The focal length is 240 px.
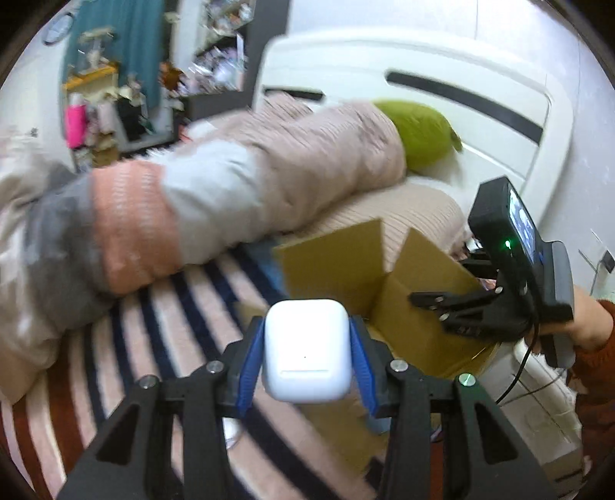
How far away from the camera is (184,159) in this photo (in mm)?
328

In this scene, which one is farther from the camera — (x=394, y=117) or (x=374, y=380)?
(x=394, y=117)

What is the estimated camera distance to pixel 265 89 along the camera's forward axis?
107.8 centimetres

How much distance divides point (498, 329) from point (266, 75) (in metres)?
1.486

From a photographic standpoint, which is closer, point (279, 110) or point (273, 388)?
point (273, 388)

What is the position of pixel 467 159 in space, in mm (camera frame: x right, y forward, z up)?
(449, 503, 283)

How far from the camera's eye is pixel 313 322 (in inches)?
4.27

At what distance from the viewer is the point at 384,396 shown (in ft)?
0.211

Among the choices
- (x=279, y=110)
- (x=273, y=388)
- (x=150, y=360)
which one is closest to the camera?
(x=273, y=388)

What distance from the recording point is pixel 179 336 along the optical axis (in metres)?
0.298

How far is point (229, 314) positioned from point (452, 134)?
2.135 ft

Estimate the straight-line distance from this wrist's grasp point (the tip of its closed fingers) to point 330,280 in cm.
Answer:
11.7

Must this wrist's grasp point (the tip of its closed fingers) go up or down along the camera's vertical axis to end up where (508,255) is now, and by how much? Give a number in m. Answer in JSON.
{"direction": "up", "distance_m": 0.038}

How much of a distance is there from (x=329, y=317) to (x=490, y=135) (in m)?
0.682

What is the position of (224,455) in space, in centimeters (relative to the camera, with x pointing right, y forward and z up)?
(-2.1, 4.2, -5.0)

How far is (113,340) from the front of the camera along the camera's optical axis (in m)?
0.265

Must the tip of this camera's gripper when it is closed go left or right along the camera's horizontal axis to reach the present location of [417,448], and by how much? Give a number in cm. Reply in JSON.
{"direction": "right", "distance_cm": 2.8}

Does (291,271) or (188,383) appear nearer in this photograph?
(188,383)

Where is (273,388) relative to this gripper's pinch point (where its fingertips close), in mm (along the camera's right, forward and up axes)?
(-15, -36, -23)

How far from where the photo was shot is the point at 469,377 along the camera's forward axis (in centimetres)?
6.3

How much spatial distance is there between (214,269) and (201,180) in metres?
0.172

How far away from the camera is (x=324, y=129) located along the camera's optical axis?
401 mm

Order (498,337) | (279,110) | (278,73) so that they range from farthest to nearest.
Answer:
(278,73), (279,110), (498,337)

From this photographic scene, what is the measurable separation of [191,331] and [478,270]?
1.260 feet

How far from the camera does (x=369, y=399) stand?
2.73 inches

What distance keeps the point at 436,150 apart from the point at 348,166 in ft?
0.929

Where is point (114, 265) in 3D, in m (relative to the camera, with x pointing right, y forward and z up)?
(-0.286, 0.265, -0.008)
